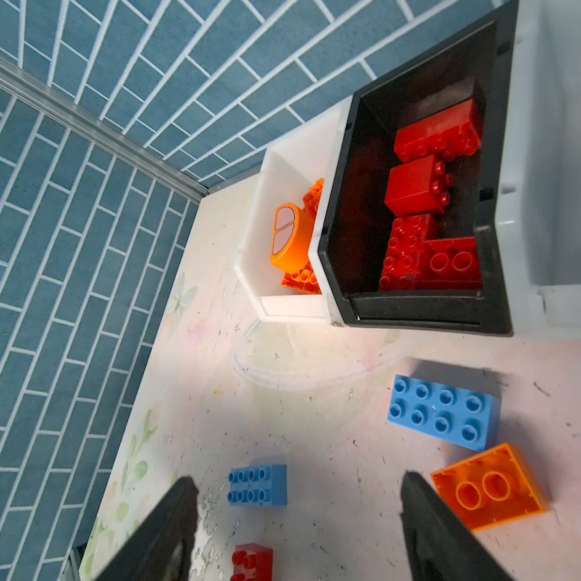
Which of the red lego located at (x=448, y=134) and the blue lego located at (x=454, y=414) sits nearer to my fingertips?
A) the red lego B) the blue lego
Answer:
B)
